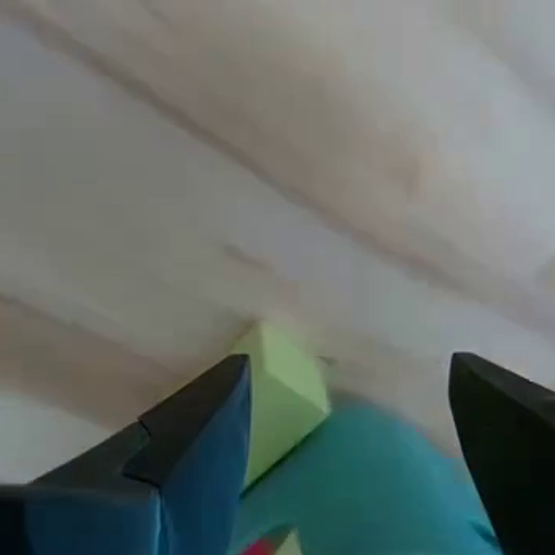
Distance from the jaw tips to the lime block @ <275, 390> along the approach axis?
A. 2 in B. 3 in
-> A.
